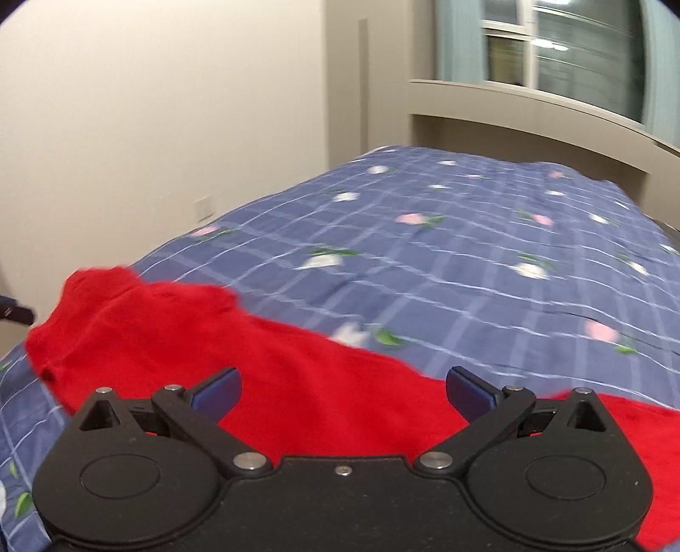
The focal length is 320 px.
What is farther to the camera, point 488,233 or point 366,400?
point 488,233

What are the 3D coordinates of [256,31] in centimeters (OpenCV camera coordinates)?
(-41.9, -124.2, 108.4)

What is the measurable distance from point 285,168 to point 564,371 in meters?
1.655

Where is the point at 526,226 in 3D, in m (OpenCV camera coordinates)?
(0.340, -0.125, 0.516)

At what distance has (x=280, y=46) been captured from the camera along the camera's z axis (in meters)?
1.241

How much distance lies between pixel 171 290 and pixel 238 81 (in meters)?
1.325

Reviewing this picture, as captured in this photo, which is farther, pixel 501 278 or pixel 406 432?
pixel 501 278

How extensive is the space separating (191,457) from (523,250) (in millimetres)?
496

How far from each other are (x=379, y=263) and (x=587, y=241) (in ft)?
1.299

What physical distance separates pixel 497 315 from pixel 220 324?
0.276 metres

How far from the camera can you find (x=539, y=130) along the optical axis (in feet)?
3.880

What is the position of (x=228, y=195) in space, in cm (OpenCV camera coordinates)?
(-53.6, -45.0, 135.7)

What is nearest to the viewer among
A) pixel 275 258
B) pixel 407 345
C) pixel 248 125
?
pixel 407 345

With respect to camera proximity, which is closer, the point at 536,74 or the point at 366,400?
the point at 366,400

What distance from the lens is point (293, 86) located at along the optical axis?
1425mm

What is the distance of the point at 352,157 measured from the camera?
1.804m

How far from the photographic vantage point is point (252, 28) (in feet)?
3.463

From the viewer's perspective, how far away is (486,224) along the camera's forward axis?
51.0 cm

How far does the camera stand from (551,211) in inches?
22.97

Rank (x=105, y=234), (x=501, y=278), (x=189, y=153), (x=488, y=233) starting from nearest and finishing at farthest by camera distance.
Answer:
(x=501, y=278), (x=488, y=233), (x=105, y=234), (x=189, y=153)

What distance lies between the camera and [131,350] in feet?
0.810

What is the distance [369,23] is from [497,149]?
1.009 meters

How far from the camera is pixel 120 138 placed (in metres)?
0.827
